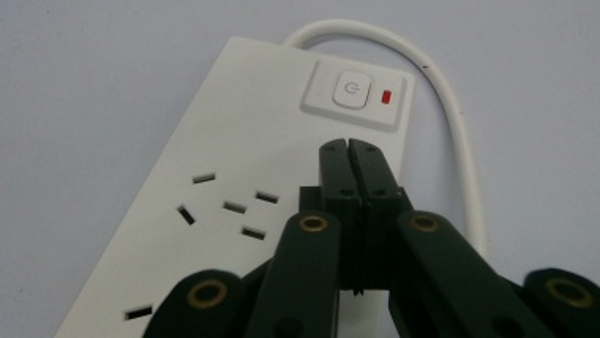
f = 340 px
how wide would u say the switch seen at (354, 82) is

About 13 mm across.

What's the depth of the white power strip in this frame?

Around 138 mm.

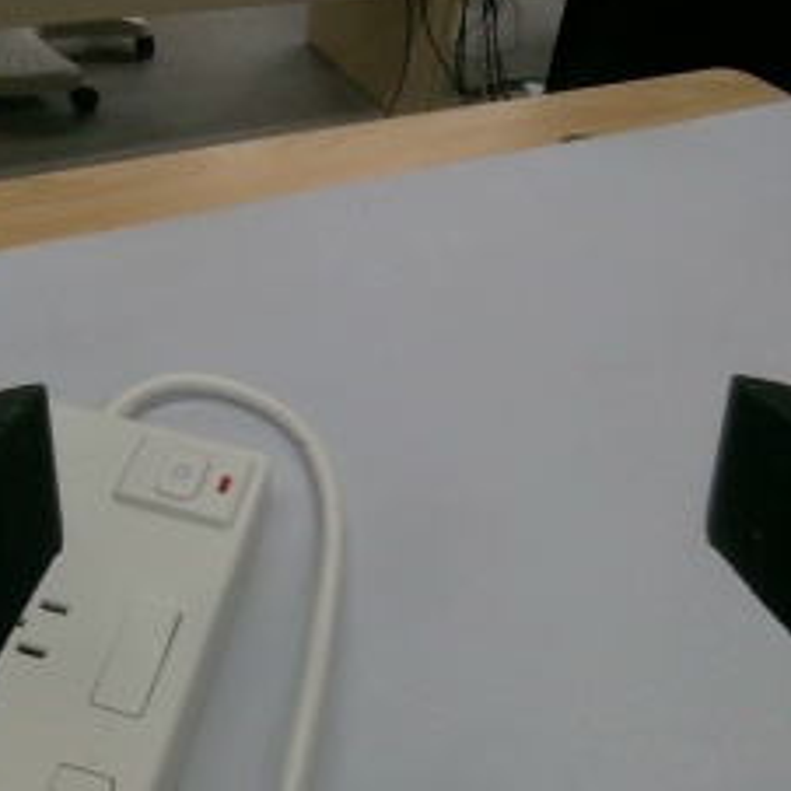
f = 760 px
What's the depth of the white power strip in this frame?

Around 183 mm.

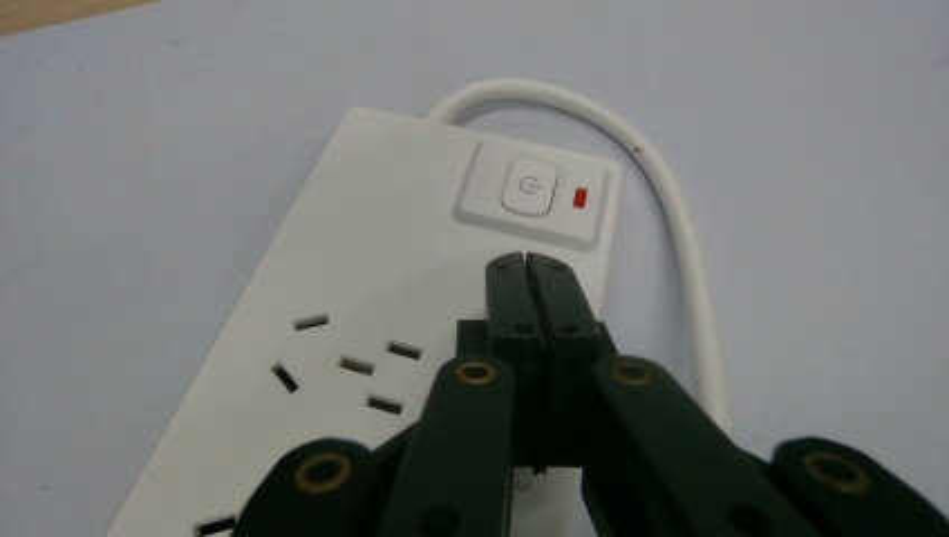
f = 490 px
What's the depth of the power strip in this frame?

Around 133 mm.

